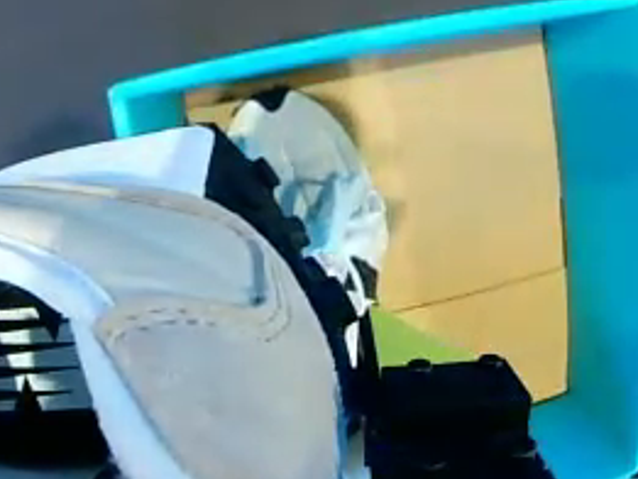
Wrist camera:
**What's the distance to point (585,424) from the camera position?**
Looks like 0.419 m.

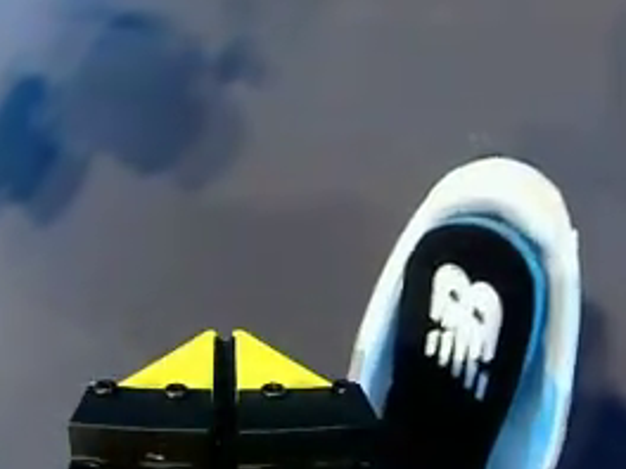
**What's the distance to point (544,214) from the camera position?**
Looks like 0.167 m.

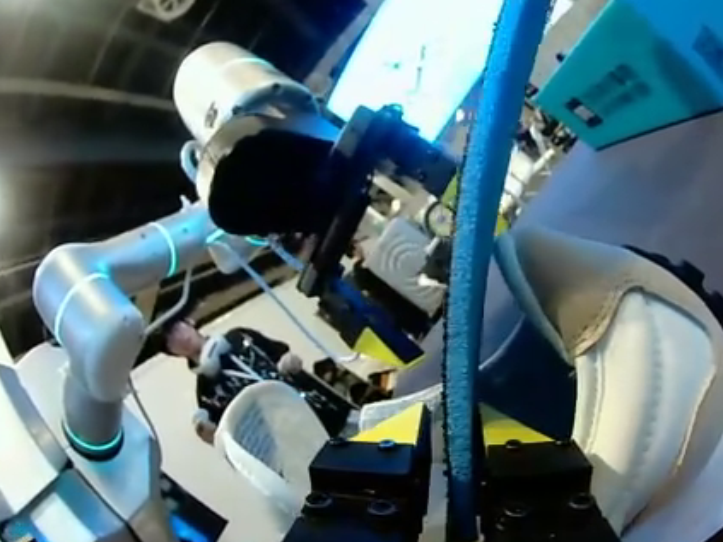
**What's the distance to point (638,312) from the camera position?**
Looks like 0.071 m.

